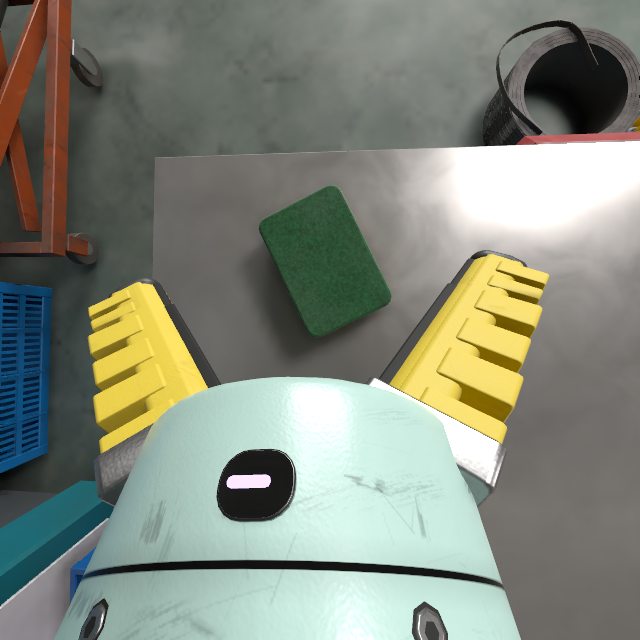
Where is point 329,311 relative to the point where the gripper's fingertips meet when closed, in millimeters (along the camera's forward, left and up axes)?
(85, -10, -4)

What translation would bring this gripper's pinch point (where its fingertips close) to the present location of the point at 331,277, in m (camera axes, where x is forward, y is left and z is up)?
(0.085, -0.011, 0.020)

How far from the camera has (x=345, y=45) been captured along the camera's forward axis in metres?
1.08

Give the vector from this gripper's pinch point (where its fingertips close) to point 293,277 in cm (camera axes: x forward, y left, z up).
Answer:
(8.7, 1.6, 2.0)

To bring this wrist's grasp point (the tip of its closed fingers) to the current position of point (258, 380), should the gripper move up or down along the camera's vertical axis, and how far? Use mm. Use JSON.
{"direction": "down", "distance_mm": 20}

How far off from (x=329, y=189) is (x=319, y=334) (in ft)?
0.34

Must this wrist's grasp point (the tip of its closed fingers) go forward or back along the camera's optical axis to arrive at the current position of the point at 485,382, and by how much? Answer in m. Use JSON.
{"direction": "back", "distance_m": 0.056}

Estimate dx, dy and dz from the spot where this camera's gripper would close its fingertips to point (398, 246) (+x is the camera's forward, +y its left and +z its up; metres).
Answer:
(0.113, -0.066, 0.049)

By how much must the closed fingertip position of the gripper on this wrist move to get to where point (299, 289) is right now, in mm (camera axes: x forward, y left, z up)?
(87, 11, 12)

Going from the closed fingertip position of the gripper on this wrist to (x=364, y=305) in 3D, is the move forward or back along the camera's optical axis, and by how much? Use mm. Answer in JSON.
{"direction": "forward", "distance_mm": 83}

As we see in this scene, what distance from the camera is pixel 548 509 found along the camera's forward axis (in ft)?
0.72

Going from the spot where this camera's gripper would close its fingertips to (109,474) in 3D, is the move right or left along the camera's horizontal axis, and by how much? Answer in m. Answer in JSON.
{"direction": "left", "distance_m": 0.036}

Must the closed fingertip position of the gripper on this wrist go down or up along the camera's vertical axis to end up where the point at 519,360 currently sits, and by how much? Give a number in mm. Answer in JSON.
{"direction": "down", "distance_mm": 19}

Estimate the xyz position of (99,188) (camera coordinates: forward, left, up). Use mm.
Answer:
(1153, 876, 523)

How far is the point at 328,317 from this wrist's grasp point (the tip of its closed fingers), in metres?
0.09

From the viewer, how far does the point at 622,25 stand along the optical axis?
1006 millimetres

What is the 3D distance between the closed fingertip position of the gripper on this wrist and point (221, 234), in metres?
0.16

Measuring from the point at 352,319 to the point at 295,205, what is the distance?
90 mm

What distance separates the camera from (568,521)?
21.8cm

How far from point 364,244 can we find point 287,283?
0.06 meters
